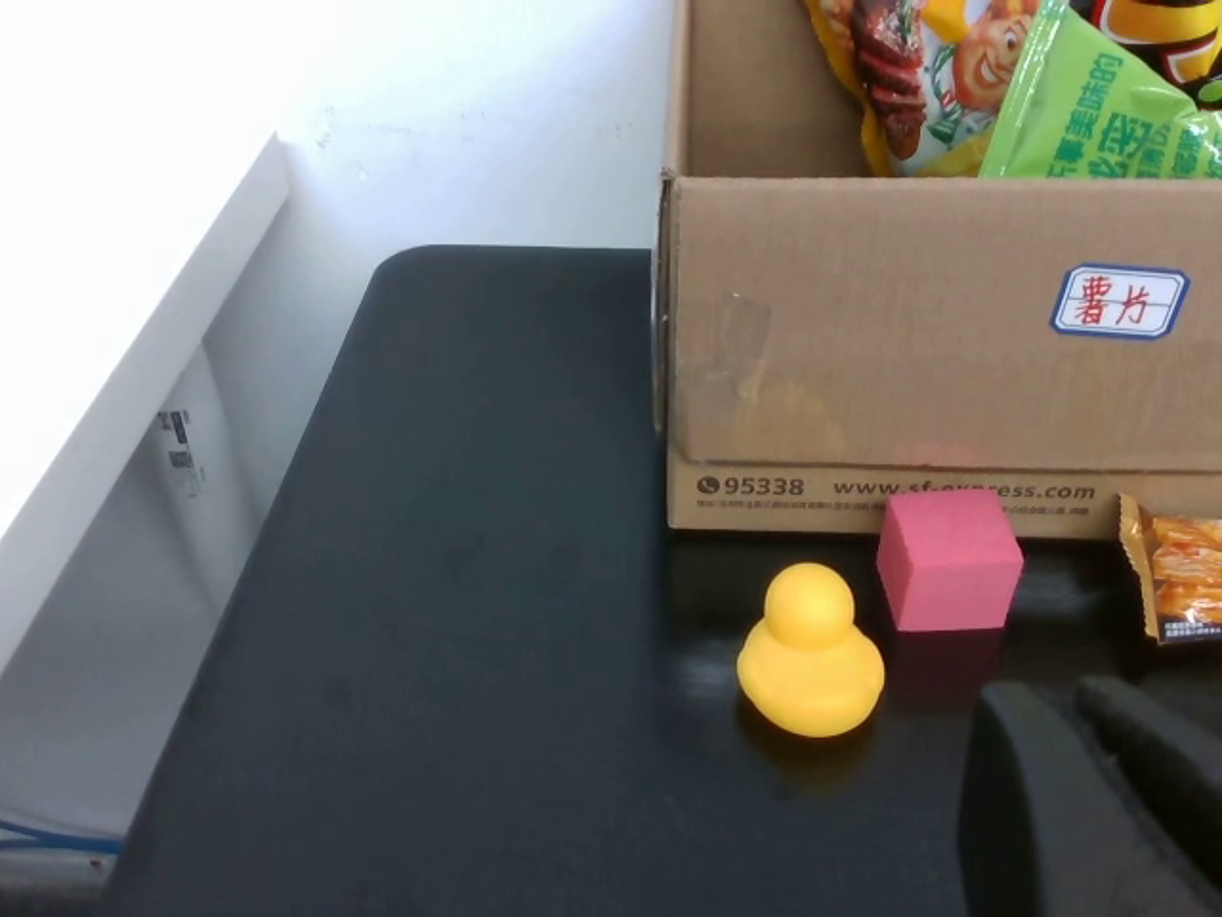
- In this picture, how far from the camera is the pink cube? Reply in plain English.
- That's 39.2 cm.
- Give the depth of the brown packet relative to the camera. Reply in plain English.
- Its depth is about 40.0 cm.
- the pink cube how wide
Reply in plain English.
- Somewhere near 5.1 cm.
